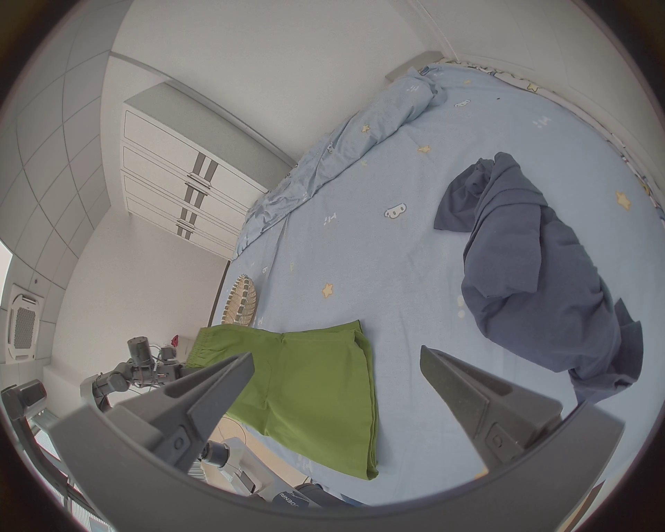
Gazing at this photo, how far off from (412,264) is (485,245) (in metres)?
0.14

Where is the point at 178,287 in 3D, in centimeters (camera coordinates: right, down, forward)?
(-286.2, 39.1, 269.9)

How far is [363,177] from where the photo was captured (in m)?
0.52

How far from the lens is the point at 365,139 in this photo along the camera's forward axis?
54.4cm

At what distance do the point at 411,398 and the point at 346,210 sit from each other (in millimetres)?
472

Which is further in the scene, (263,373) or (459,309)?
(263,373)

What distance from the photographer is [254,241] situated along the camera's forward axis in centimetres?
110.8

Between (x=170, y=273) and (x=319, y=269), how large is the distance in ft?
12.06

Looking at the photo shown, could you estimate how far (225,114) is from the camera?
3.836 feet

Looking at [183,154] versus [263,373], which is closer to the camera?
[263,373]

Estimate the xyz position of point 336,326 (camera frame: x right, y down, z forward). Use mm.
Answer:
(8, 124, 364)

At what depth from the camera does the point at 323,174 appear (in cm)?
67.7

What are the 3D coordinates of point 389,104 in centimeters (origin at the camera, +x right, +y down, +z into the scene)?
(20.0, -56.4, 47.7)

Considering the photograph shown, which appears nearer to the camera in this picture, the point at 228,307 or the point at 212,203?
the point at 228,307

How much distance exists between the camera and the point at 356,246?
419 mm

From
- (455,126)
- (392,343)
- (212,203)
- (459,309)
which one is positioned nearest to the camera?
(459,309)

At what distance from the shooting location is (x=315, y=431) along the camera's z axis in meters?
0.24

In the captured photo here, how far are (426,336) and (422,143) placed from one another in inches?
18.61

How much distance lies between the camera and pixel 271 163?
149.9 cm

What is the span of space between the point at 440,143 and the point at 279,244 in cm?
68.2

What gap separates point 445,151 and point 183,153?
1.71 m

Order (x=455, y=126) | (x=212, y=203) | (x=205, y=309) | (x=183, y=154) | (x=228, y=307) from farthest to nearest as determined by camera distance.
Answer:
(x=205, y=309) > (x=212, y=203) > (x=183, y=154) > (x=228, y=307) > (x=455, y=126)

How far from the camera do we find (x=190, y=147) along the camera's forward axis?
98.9 centimetres
